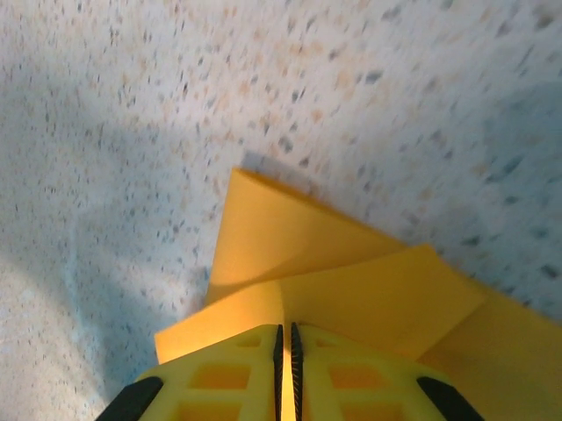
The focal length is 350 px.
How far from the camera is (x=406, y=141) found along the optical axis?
0.075 meters

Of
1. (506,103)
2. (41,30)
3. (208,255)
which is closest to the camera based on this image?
(506,103)

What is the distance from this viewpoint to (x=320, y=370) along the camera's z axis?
65 mm

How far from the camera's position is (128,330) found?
0.163 m

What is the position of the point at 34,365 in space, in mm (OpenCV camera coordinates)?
(-187, 114, 256)

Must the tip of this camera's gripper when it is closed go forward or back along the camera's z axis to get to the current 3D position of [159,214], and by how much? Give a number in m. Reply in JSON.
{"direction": "forward", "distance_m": 0.040}

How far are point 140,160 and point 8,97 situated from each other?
13.9 cm

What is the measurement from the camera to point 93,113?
0.495ft

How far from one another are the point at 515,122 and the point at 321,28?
48mm

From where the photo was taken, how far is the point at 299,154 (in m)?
0.092

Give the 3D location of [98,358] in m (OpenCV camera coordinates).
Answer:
(-0.101, 0.080, 0.188)

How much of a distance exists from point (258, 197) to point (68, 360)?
19.8 centimetres

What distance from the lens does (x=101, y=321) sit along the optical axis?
0.178 meters

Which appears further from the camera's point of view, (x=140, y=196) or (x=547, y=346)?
(x=140, y=196)

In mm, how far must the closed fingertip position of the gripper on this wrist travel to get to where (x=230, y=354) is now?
25

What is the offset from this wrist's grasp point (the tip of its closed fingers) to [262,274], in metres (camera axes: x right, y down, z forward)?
(-0.007, -0.017, 0.006)

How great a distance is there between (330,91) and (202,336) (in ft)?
0.299

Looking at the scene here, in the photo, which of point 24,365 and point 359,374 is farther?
point 24,365

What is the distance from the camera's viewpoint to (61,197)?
0.184 m

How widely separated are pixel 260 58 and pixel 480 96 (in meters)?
0.056

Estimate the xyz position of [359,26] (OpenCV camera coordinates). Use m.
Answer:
(0.017, -0.042, 0.077)

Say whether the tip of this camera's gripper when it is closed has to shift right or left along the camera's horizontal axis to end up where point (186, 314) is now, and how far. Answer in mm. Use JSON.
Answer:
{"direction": "left", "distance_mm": 38}

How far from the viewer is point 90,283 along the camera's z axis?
17.8 centimetres

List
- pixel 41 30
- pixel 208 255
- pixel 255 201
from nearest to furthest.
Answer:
pixel 255 201, pixel 208 255, pixel 41 30

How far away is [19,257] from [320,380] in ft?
0.855

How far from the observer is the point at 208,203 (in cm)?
11.6

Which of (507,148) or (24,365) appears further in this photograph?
(24,365)
